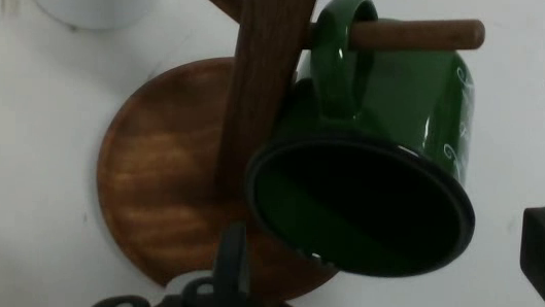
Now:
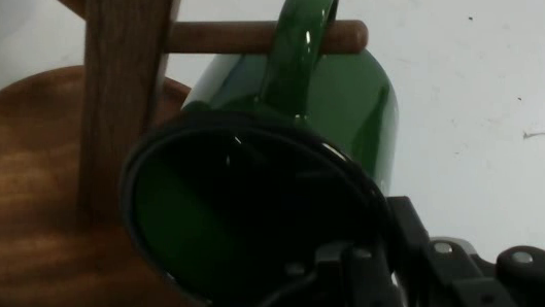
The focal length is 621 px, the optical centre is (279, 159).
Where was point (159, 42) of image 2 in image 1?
[300, 42]
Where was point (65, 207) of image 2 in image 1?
[203, 182]
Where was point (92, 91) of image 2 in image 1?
[238, 81]
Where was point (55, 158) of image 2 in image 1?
[194, 139]
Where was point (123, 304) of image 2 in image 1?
[251, 268]
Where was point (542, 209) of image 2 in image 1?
out of view
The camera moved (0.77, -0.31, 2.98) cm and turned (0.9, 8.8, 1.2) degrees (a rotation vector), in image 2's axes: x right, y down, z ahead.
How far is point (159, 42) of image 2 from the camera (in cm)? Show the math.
Match in image 1: (300, 42)
Lens distortion: small
Without the rotation = (300, 42) rotated by (-0.9, -8.8, -1.2) degrees = (202, 52)
Shift in x = 202 - 159 = 43 px
Pixels from centre = 202 - 279 = -77 px
Depth = (focal length · move right - pixels from centre · move ahead) / shift = (621 · 0.77 - (-77) · 2.98) / 43 = (478.17 - (-229.46)) / 43 = 707.63 / 43 = 16.5 cm
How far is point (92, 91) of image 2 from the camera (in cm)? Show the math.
Match in image 1: (238, 81)
Lens distortion: small
Without the rotation = (238, 81) rotated by (-0.9, -8.8, -1.2) degrees = (139, 91)
Shift in x = 139 - 92 = 47 px
Pixels from centre = 139 - 279 = -140 px
Depth = (focal length · move right - pixels from centre · move ahead) / shift = (621 · 0.77 - (-140) · 2.98) / 47 = (478.17 - (-417.2)) / 47 = 895.37 / 47 = 19.1 cm
